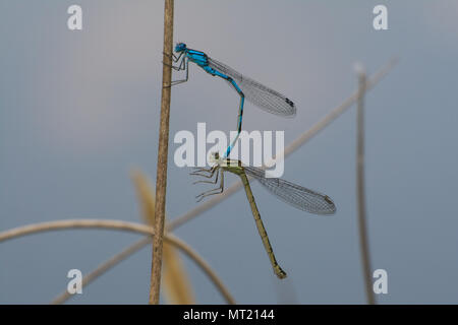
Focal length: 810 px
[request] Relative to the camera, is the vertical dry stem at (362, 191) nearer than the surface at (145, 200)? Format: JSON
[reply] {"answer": true}
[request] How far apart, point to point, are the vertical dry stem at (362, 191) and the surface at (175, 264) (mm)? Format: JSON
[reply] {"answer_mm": 57}
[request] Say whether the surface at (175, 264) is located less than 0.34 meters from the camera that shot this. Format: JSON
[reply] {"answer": true}
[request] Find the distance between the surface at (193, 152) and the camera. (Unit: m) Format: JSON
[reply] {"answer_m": 0.139}
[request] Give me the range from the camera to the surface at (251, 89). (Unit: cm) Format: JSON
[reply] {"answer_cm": 19.1}
